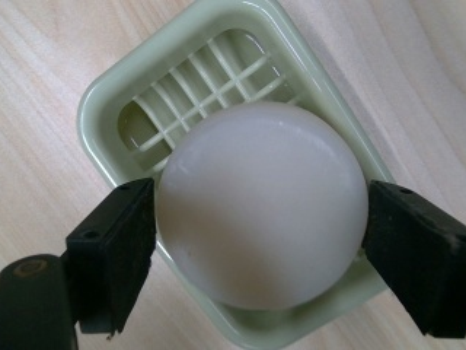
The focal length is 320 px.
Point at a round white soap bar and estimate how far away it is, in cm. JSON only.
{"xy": [261, 209], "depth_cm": 7.6}
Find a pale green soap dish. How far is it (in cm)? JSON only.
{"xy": [227, 57], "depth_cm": 12.4}
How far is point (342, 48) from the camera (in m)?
0.133
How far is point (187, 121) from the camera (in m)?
0.129
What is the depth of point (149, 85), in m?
0.120
